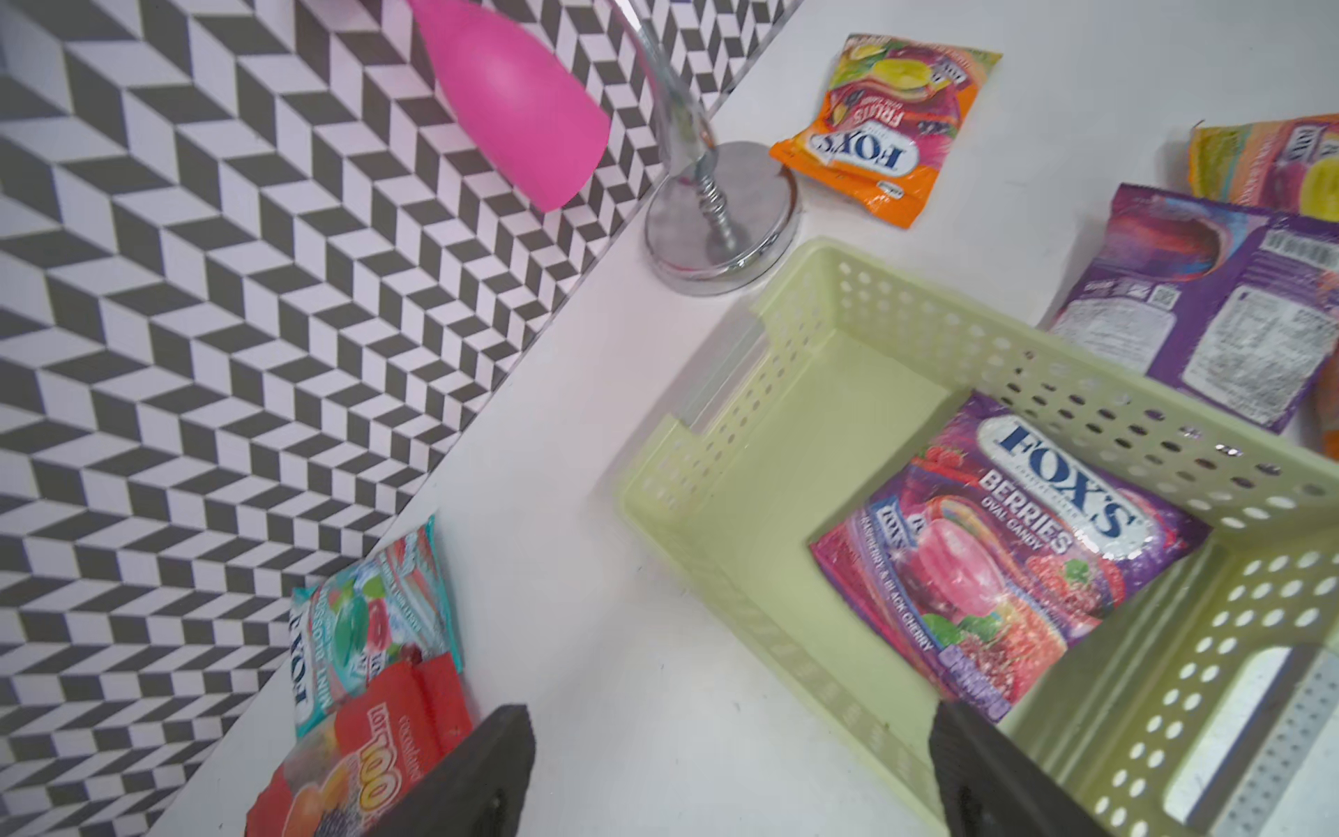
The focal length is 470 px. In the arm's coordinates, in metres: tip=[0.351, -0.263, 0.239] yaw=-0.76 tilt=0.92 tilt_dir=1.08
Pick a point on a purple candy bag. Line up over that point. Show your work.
Purple candy bag: at (1001, 545)
Going straight down, the gripper lands at: (809, 677)
Error right in the image ≈ 0.106 m
Error up in the image ≈ 0.062 m
Image right, in the arm's axes = (cos(yaw), sin(yaw)) = (cos(-0.76), sin(-0.76)) = (0.725, -0.689)
Image up, in the arm's axes = (-sin(yaw), cos(yaw)) = (0.689, 0.725)
Move = error right * image right + error up * image up = 0.106 * (0.725, -0.689) + 0.062 * (0.689, 0.725) = (0.120, -0.028) m
Goal = tip + move = (0.351, -0.263) + (0.120, -0.028) = (0.471, -0.291) m
Length of the move = sqrt(0.120^2 + (-0.028)^2) = 0.123 m
Lined up already (within 0.02 m)? 0.123 >= 0.02, so no
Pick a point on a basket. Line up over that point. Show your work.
Basket: at (862, 353)
Going straight down, the gripper lands at: (809, 677)
Error right in the image ≈ 0.051 m
Error up in the image ≈ 0.207 m
Image right, in the arm's axes = (cos(yaw), sin(yaw)) = (cos(-0.76), sin(-0.76)) = (0.725, -0.689)
Image up, in the arm's axes = (-sin(yaw), cos(yaw)) = (0.689, 0.725)
Move = error right * image right + error up * image up = 0.051 * (0.725, -0.689) + 0.207 * (0.689, 0.725) = (0.180, 0.115) m
Goal = tip + move = (0.351, -0.263) + (0.180, 0.115) = (0.531, -0.148) m
Length of the move = sqrt(0.180^2 + 0.115^2) = 0.214 m
Lined up already (within 0.02 m)? 0.214 >= 0.02, so no
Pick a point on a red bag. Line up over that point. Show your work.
Red bag: at (406, 702)
Going straight down, the gripper lands at: (809, 677)
Error right in the image ≈ -0.292 m
Error up in the image ≈ -0.019 m
Image right, in the arm's axes = (cos(yaw), sin(yaw)) = (cos(-0.76), sin(-0.76)) = (0.725, -0.689)
Image up, in the arm's axes = (-sin(yaw), cos(yaw)) = (0.689, 0.725)
Move = error right * image right + error up * image up = -0.292 * (0.725, -0.689) + (-0.019) * (0.689, 0.725) = (-0.225, 0.187) m
Goal = tip + move = (0.351, -0.263) + (-0.225, 0.187) = (0.126, -0.076) m
Length of the move = sqrt((-0.225)^2 + 0.187^2) = 0.293 m
Lined up already (within 0.02 m)? 0.293 >= 0.02, so no
